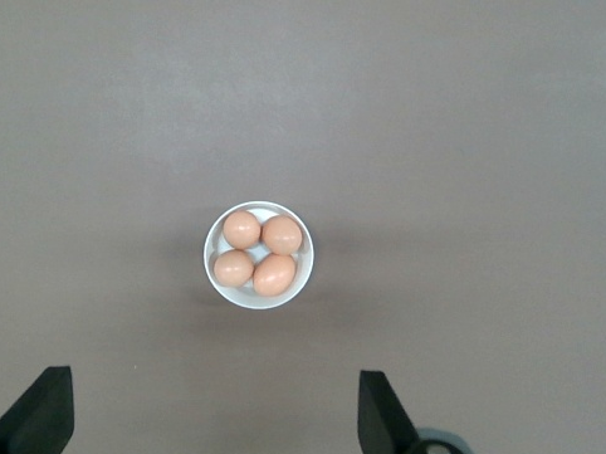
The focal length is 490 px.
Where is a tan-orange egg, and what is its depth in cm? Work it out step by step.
Location: (242, 227)
Edge pixels: (228, 216), (255, 243)
Apparent size = sqrt((255 - 228)**2 + (243 - 216)**2) = 38 px
Actual size ~ 4.1 cm
Depth = focal length * actual size / apparent size = 490 * 4.1 / 38 = 52.9 cm
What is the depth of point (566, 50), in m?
0.560
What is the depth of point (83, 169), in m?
0.568
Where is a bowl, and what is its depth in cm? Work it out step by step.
Location: (242, 296)
Edge pixels: (204, 255), (313, 255)
Apparent size = 313 - 204 = 109 px
Actual size ~ 12.1 cm
Depth = focal length * actual size / apparent size = 490 * 12.1 / 109 = 54.4 cm
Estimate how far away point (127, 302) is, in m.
0.584
